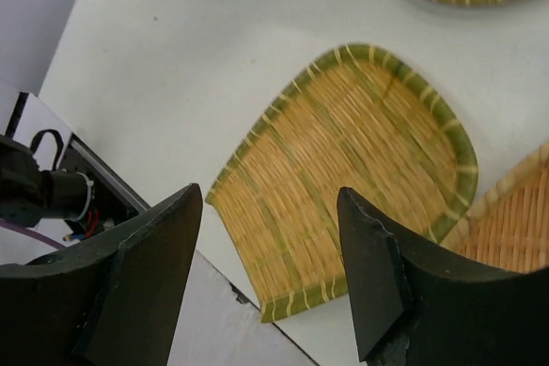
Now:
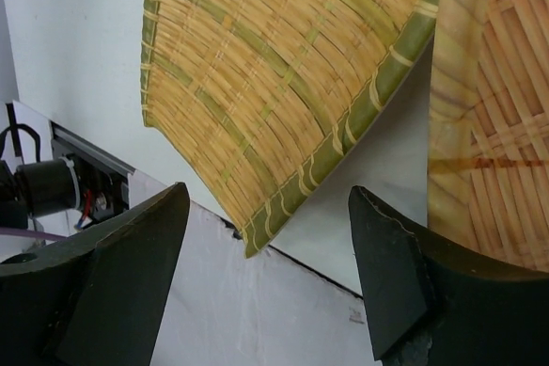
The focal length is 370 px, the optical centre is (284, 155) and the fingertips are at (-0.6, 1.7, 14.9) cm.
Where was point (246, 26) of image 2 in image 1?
[310, 179]
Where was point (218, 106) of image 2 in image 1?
[272, 217]
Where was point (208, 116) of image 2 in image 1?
[262, 219]
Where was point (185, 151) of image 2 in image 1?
[234, 233]
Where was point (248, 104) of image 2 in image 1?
[294, 225]
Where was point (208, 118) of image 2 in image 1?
[261, 220]
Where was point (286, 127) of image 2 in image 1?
[318, 252]
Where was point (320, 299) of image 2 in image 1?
[292, 364]
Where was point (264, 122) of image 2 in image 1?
[302, 241]
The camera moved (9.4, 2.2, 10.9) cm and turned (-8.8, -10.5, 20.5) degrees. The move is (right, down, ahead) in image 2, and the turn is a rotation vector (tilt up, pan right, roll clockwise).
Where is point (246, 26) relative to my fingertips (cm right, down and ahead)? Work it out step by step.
Same point in image 1: (310, 179)
Lens distortion: small
Corrected for the turn = (310, 179) rotated by (8.8, 10.5, -20.5) degrees = (376, 100)
Shift in x = 376 − 246 = 130 px
Pixels from centre = 376 − 284 = 92 px
Depth = (focal length × move right − pixels from centre × move ahead) / shift = (370 × 9.4 − 92 × 10.9) / 130 = (3478 − 1002.8) / 130 = 2475.2 / 130 = 19.0 cm
Right of the camera = (x − centre x) × depth / focal length = (246 − 284) × 19.0 / 370 = -2.0 cm
Down from the camera = (y − centre y) × depth / focal length = (26 − 155) × 19.0 / 370 = -6.6 cm
Offset = (right, down, depth) − fingertips = (-2.0, -6.6, 19.0) − (-0.6, 1.7, 14.9) = (-1.4, -8.3, 4.1) cm
Would the fingertips close on that exact spot? no
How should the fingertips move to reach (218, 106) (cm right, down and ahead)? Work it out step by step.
Same point in image 1: (272, 217)
Lens distortion: small
Corrected for the turn = (272, 217) rotated by (8.8, 10.5, -20.5) degrees = (351, 149)
Shift in x = 351 − 218 = 133 px
Pixels from centre = 351 − 284 = 67 px
Depth = (focal length × move right − pixels from centre × move ahead) / shift = (370 × 9.4 − 67 × 10.9) / 133 = (3478 − 730.3) / 133 = 2747.7 / 133 = 20.7 cm
Right of the camera = (x − centre x) × depth / focal length = (218 − 284) × 20.7 / 370 = -3.7 cm
Down from the camera = (y − centre y) × depth / focal length = (106 − 155) × 20.7 / 370 = -2.7 cm
Offset = (right, down, depth) − fingertips = (-3.7, -2.7, 20.7) − (-0.6, 1.7, 14.9) = (-3.1, -4.4, 5.8) cm
Would the fingertips close on that exact spot? no
